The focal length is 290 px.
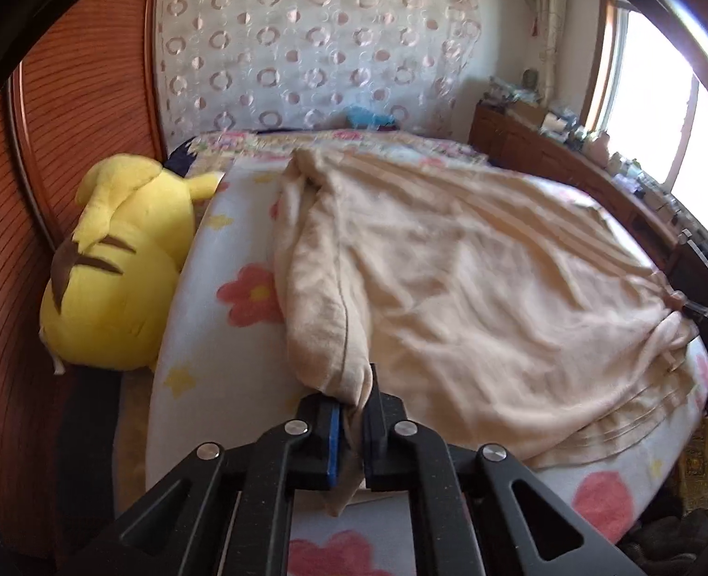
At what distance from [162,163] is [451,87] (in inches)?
74.63

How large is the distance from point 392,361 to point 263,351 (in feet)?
0.218

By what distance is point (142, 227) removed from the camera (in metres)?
0.349

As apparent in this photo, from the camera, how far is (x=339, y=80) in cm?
153.2

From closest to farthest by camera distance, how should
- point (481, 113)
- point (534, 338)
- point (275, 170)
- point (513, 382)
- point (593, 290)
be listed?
point (513, 382)
point (534, 338)
point (593, 290)
point (275, 170)
point (481, 113)

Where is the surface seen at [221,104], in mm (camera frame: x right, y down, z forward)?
(-867, -1228, 1456)

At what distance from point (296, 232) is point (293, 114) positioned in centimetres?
186.8

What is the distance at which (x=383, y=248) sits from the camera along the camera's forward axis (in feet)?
0.621

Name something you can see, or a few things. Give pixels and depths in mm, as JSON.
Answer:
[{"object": "yellow plush toy", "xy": [118, 270], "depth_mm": 280}, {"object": "beige knitted cotton garment", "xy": [475, 307], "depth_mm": 163}]

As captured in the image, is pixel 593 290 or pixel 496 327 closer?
pixel 496 327

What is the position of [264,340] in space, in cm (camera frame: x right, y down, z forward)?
(-4.8, 2.8, 14.7)

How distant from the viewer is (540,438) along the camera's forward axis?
0.103m

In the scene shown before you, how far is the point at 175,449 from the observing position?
0.320ft

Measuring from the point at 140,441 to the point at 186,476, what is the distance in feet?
1.238

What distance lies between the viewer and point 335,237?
0.184 m

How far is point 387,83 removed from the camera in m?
1.590

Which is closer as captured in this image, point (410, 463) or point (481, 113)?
point (410, 463)

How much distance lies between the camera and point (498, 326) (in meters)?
0.155
